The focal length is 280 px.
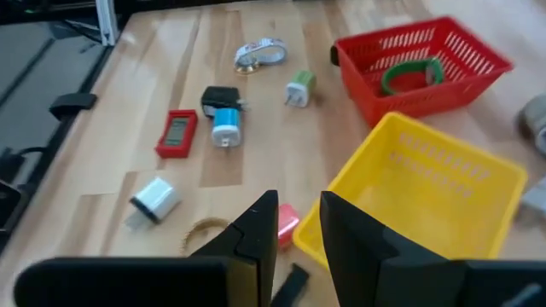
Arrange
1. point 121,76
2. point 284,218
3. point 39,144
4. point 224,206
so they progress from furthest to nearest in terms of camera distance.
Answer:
1. point 121,76
2. point 39,144
3. point 224,206
4. point 284,218

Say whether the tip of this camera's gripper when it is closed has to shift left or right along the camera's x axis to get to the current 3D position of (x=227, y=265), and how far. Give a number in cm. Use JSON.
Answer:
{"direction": "left", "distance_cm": 1.7}

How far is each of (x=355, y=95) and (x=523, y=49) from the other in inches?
10.19

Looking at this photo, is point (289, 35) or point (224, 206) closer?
point (224, 206)

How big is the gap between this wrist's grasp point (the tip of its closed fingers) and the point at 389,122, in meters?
0.181

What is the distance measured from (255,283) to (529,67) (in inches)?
18.49

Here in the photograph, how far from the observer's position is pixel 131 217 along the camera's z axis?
0.277m

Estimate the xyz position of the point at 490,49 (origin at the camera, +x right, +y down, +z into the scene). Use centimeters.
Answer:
(23.2, -11.3, 29.5)

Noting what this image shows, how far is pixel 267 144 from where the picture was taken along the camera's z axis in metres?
0.318

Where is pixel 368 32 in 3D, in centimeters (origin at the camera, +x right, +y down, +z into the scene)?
(11.3, -14.5, 32.6)

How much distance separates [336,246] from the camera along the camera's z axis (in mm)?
85

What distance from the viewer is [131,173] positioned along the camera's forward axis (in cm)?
31.0

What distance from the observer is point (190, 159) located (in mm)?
315

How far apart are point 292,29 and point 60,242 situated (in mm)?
422

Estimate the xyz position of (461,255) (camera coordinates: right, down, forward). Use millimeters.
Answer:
(145, 77, 213)

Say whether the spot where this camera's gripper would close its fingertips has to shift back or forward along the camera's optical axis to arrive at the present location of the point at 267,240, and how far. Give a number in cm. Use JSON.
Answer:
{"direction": "back", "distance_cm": 4.1}

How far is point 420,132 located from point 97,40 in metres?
0.536

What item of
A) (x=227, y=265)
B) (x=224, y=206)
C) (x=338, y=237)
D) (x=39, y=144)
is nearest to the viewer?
(x=227, y=265)

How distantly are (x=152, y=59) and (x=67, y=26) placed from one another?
0.245 meters

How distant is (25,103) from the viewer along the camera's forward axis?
0.400 m

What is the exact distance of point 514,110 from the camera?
31.7cm

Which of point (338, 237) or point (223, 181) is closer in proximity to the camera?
point (338, 237)

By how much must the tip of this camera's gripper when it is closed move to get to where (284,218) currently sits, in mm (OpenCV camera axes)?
(-1, 34, 124)

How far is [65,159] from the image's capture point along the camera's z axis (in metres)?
0.330

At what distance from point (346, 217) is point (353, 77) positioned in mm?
260

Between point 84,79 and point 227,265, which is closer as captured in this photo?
point 227,265

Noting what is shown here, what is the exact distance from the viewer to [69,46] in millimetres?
485
